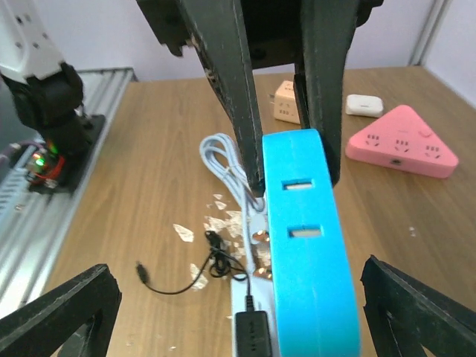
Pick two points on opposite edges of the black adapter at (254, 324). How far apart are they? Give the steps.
Physical size ≈ 2.5 cm
Edge pixels: (235, 326), (268, 324)
Size in pixels = sqrt((268 - 235)^2 + (326 - 324)^2) = 33 px
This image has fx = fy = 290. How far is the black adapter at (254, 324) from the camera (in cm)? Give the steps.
Distance from the camera = focal length * physical size / size in pixels = 290 * 2.5 / 33 = 22.0 cm
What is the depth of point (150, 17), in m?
0.125
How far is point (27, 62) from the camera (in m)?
0.355
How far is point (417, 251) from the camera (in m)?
0.344
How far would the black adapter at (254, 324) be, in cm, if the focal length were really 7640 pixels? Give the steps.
Distance from the camera = focal length * physical size / size in pixels = 7640 * 2.5 / 33 = 578.8 cm
